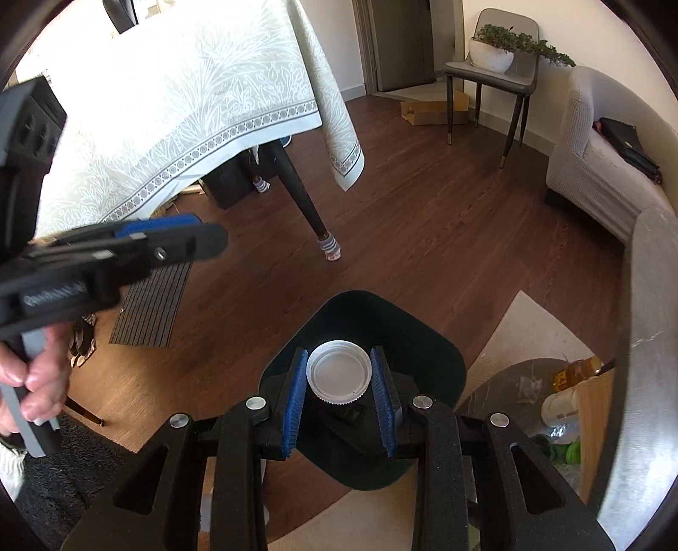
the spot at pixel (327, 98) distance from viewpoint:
34.8 centimeters
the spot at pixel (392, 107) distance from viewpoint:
149.5 centimeters
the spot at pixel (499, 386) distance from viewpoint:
38.5 centimeters
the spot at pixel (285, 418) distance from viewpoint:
7.7 centimeters
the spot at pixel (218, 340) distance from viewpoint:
68.3 centimeters
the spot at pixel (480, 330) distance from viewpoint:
58.3 centimeters
